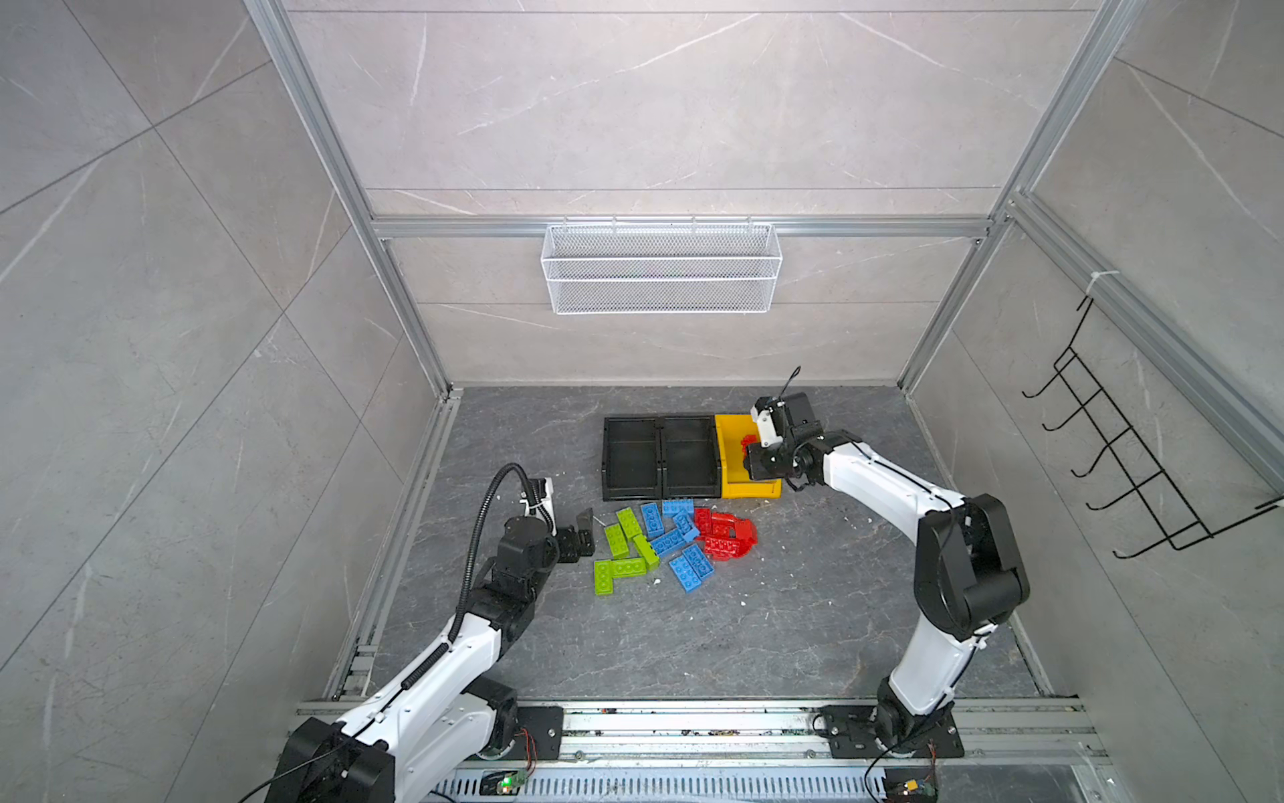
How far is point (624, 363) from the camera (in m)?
1.22
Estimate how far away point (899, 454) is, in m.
1.10
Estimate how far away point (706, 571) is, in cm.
90.6
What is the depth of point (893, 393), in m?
1.26
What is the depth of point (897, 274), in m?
1.04
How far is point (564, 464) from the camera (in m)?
1.08
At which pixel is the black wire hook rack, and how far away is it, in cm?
(1183, 527), 59.0 cm
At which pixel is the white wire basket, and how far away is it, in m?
(737, 276), 0.958 m
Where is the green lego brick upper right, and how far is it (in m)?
(629, 524), 0.963 m
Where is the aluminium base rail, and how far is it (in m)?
(1067, 742), 0.747 m
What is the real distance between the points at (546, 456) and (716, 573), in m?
0.46
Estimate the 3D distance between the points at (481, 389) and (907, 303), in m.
1.03
